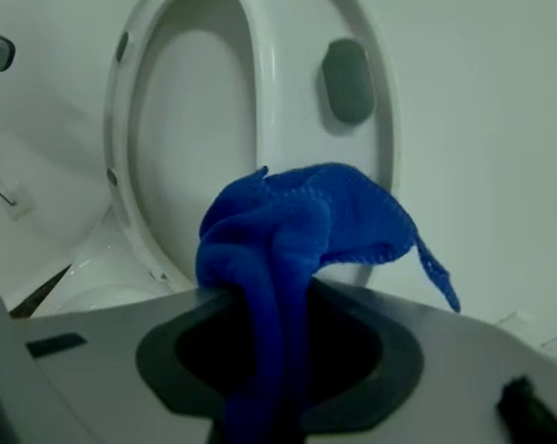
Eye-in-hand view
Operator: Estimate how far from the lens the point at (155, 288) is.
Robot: Around 28.7cm.
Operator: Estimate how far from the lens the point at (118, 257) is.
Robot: Around 30.5cm.
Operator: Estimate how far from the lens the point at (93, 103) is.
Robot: Around 38.2cm.
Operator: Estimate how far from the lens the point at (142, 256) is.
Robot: Around 30.0cm.
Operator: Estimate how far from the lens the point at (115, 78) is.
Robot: Around 18.1cm.
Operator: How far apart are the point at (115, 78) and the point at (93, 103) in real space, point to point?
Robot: Around 36.7cm.
